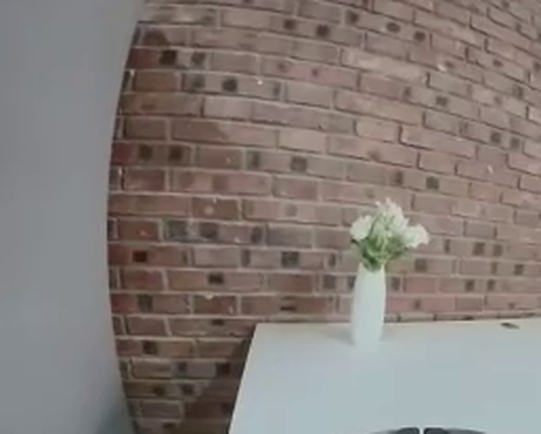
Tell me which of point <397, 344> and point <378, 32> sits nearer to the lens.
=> point <397, 344>
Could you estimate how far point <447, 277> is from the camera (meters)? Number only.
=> 0.804
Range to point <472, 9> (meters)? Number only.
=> 0.784
